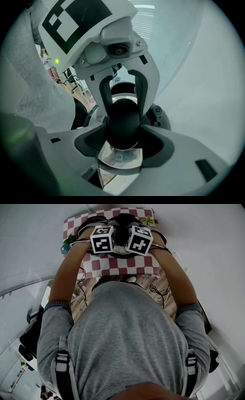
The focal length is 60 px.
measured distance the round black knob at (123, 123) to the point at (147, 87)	7.2 centimeters
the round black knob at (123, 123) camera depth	7.7 centimeters
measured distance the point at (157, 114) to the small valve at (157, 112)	1.2 centimeters
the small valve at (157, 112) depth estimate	12.6 centimeters
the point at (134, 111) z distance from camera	8.8 centimeters
